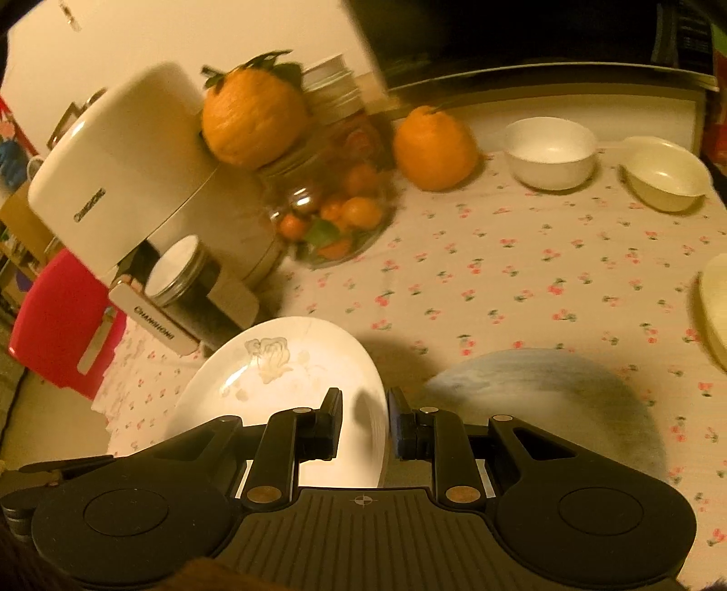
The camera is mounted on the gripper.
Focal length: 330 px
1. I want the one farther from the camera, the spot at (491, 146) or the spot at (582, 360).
the spot at (491, 146)
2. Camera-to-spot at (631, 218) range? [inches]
~9.6 in
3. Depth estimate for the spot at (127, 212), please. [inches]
~10.0 in
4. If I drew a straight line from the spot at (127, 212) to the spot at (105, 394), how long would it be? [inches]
~16.7 in
